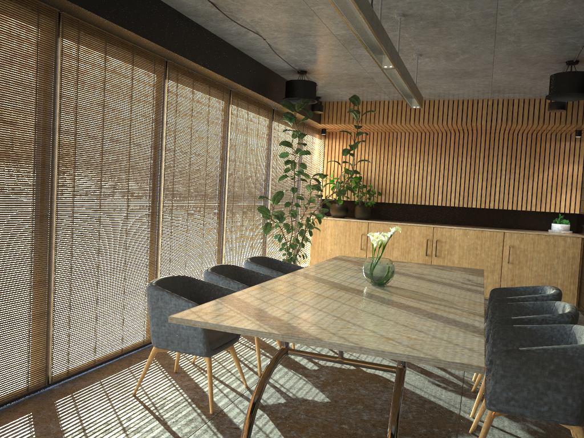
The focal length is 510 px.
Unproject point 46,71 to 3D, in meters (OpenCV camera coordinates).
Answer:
(-1.91, -1.15, 3.94)

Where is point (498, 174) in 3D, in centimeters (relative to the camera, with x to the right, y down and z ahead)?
(392, -85, 959)

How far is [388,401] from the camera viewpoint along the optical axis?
14.1ft

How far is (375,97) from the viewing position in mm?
8924

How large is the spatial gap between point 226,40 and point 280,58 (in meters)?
0.93

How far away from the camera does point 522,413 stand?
3.12 meters

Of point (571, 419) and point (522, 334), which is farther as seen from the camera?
point (522, 334)

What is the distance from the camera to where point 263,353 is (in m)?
5.39

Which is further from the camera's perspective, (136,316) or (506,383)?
(136,316)

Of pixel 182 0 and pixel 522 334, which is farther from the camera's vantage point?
pixel 182 0

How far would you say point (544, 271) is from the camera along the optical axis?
8.82 metres

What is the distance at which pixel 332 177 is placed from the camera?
10.5 metres

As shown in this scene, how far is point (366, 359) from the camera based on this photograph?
538 centimetres

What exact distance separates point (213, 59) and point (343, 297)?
3333mm

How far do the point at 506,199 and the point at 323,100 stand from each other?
12.9 ft

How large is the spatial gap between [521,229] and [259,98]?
18.7 feet

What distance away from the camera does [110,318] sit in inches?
190

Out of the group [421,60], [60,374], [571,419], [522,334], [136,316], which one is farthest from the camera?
[421,60]

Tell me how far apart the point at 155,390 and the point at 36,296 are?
1.23 metres

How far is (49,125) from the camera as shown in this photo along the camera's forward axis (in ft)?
13.2

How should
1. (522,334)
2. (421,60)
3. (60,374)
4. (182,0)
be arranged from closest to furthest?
(522,334) → (60,374) → (182,0) → (421,60)

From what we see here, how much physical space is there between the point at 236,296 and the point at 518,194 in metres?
7.62

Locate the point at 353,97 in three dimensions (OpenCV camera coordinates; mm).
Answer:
(934, -1856, 7709)
